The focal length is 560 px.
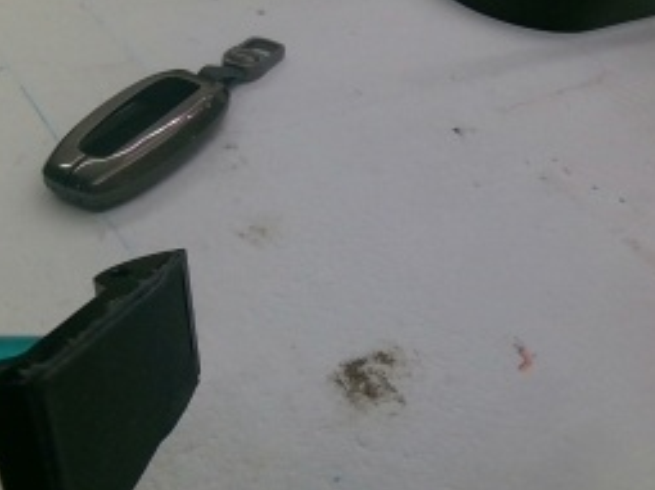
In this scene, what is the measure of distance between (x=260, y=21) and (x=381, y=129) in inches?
4.95

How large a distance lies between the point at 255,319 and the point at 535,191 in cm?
14.8

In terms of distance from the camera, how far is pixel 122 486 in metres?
0.074

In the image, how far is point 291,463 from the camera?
0.505ft

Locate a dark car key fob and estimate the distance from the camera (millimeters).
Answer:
(139, 134), 225 millimeters

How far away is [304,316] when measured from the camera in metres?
0.190

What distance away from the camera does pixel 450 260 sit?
215 mm

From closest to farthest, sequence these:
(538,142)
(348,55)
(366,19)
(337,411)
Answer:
(337,411) < (538,142) < (348,55) < (366,19)

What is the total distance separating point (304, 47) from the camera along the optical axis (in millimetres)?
328

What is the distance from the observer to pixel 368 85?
0.305 metres

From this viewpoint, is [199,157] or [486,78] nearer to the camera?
[199,157]

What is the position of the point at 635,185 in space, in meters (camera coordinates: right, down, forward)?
(0.157, -0.030, 0.267)

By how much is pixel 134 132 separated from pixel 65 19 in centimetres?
13.8

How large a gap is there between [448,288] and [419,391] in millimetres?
46

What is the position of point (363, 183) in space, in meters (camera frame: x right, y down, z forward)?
(0.016, -0.027, 0.245)

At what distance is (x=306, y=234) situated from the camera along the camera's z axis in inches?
8.56

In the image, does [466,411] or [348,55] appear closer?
[466,411]

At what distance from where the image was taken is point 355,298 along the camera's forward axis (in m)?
0.197
